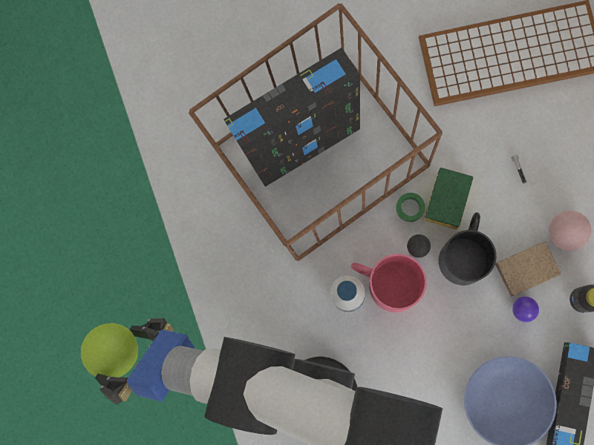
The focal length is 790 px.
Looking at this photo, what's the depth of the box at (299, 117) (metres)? 1.14 meters.
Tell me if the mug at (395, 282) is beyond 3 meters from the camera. Nope.
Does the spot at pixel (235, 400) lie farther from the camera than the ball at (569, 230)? Nope.
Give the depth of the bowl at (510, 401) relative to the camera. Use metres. 1.30 meters.
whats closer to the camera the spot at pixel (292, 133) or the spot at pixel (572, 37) The spot at pixel (292, 133).
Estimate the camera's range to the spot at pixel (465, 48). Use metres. 1.38 meters.
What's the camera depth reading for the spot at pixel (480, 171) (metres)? 1.37 meters.
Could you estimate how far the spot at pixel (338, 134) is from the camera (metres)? 1.35 meters.
